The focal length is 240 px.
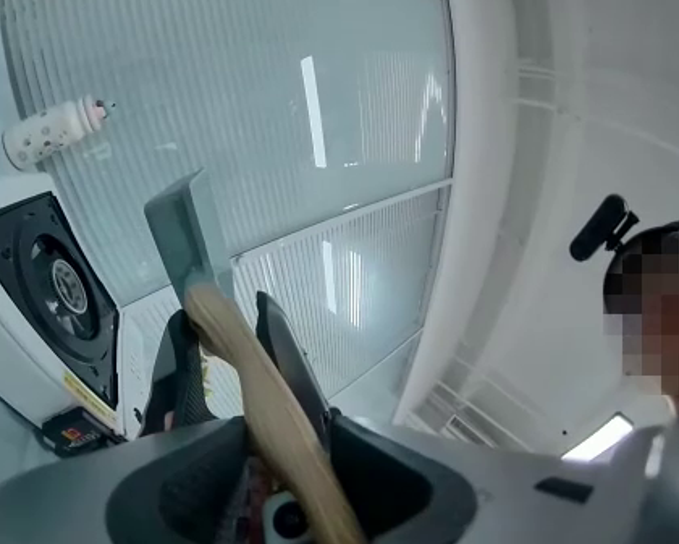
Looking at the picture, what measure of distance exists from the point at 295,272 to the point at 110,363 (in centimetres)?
66.4

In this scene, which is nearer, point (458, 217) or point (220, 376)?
point (220, 376)

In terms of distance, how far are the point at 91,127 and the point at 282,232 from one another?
0.557 meters

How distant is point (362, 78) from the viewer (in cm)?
72.8

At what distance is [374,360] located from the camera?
5.196ft

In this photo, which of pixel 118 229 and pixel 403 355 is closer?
pixel 118 229

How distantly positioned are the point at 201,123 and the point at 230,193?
190mm

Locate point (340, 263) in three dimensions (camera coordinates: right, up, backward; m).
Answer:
(0.004, 0.036, -0.986)

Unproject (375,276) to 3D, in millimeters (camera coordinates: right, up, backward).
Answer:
(176, -18, -1196)

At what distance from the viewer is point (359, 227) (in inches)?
38.71

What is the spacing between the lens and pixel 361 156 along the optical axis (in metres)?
0.850

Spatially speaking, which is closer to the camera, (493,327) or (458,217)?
(458,217)

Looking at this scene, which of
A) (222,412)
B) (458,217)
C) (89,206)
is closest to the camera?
(89,206)

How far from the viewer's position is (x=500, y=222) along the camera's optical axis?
2.236 meters

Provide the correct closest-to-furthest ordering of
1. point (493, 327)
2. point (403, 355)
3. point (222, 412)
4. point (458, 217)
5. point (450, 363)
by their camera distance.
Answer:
point (222, 412) < point (458, 217) < point (403, 355) < point (493, 327) < point (450, 363)

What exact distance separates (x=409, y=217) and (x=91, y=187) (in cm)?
121.7

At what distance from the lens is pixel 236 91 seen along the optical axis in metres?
0.504

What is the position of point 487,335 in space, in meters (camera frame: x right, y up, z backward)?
(1.691, -0.676, -2.587)

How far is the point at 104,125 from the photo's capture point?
0.336m

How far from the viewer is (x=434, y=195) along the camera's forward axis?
50.91 inches

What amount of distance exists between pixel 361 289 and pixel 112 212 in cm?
99.4

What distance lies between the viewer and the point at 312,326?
3.352 feet

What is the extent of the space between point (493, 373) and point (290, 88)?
10.510 ft
